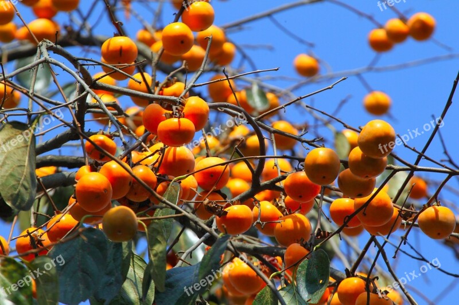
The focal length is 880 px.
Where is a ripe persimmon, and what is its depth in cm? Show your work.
Pixel: (84, 213)
Endpoints: (69, 210), (103, 214)
Size in the image = sqrt((103 - 69)**2 + (214 - 210)**2) = 34 px
True size ~ 5.1 cm
Distance from the camera = focal length * true size / size in the image = 880 * 5.1 / 34 = 132.0 cm
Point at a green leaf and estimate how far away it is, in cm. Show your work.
Pixel: (160, 238)
Endpoints: (158, 290), (172, 182)
Size in the image = sqrt((172 - 158)**2 + (290 - 182)**2) = 109 px
True size ~ 14.7 cm
Distance from the camera = focal length * true size / size in the image = 880 * 14.7 / 109 = 118.7 cm
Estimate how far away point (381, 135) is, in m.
1.282
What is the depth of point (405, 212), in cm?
143.6
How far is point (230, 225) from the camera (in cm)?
137.3
